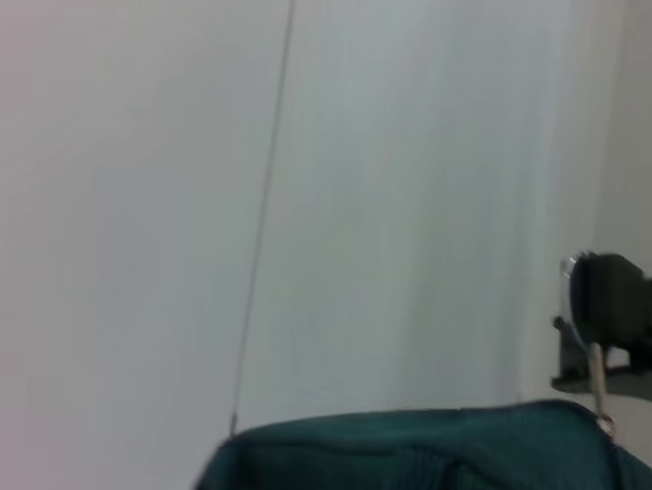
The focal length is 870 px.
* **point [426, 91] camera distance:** 85.0 centimetres
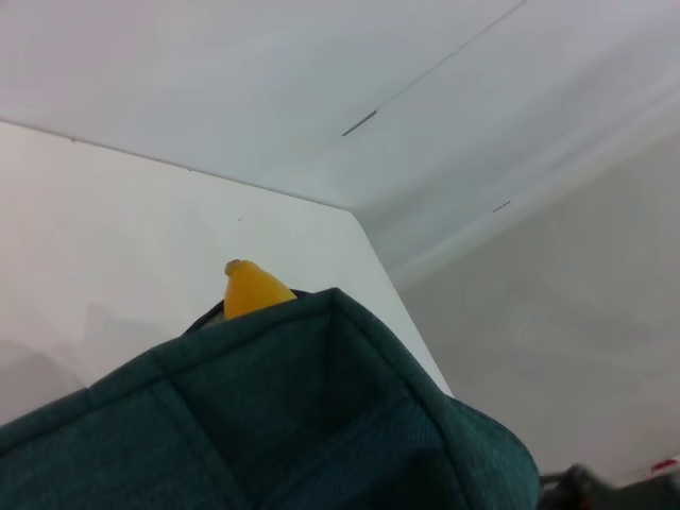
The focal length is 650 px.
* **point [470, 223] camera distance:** 128.6 centimetres
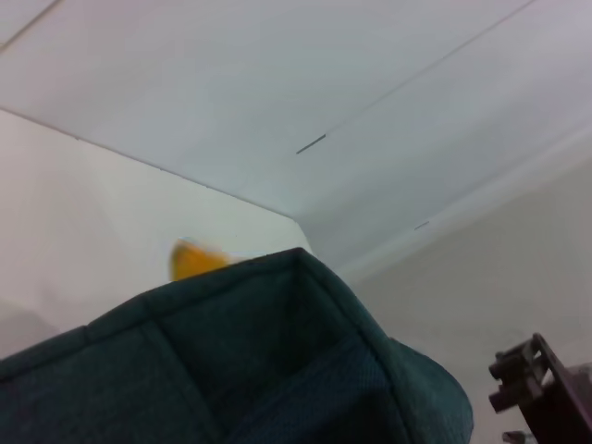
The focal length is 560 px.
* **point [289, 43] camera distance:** 48.1 centimetres
